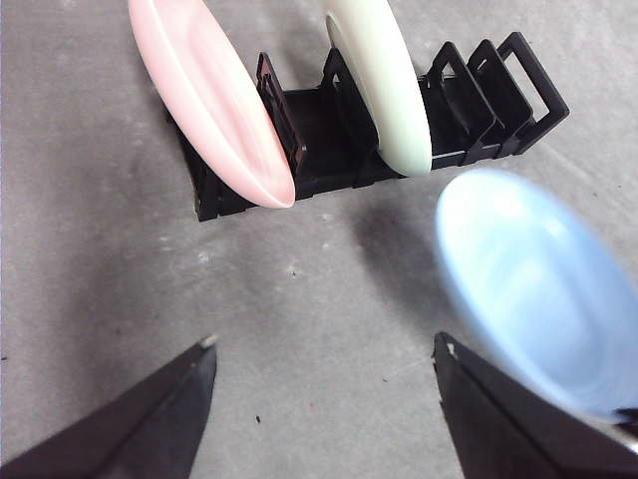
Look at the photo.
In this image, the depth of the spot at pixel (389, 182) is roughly 0.48 m.
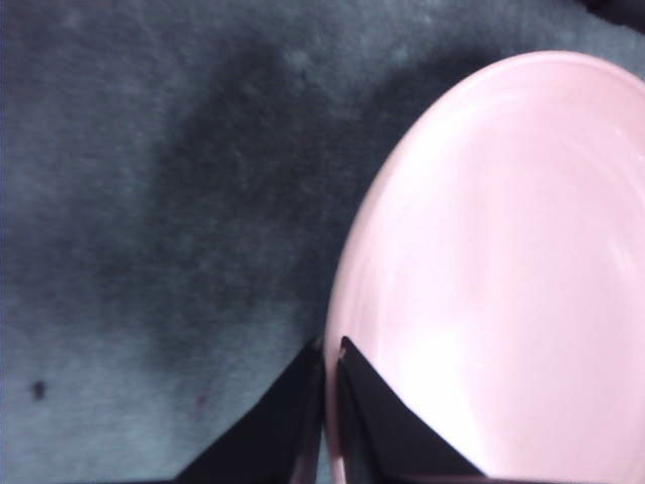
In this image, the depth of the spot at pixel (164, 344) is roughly 0.14 m.
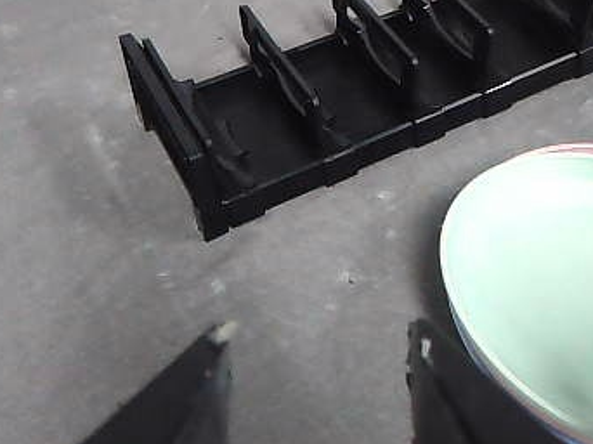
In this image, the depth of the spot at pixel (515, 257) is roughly 0.47 m.
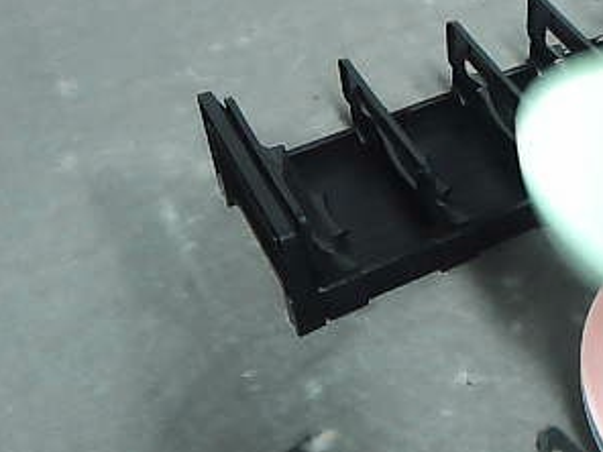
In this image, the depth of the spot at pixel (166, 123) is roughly 0.61 m.
